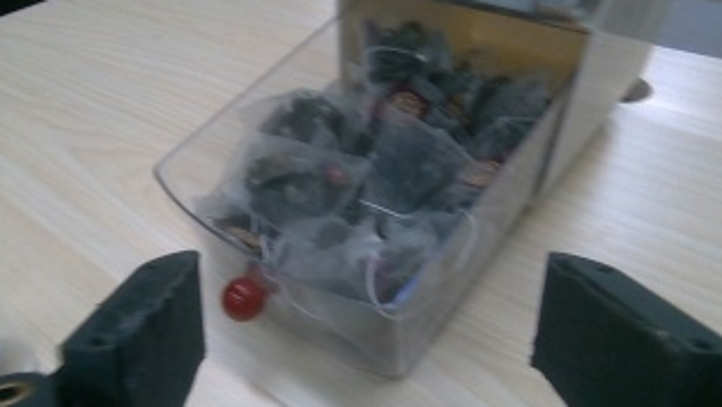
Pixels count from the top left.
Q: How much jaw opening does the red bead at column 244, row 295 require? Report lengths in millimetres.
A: 16 mm
